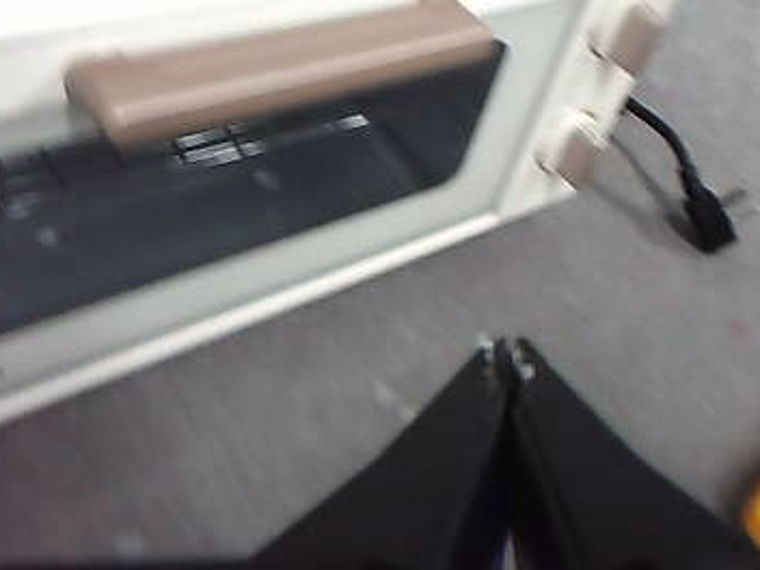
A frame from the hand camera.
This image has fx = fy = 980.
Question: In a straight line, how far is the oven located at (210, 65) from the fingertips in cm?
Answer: 20 cm.

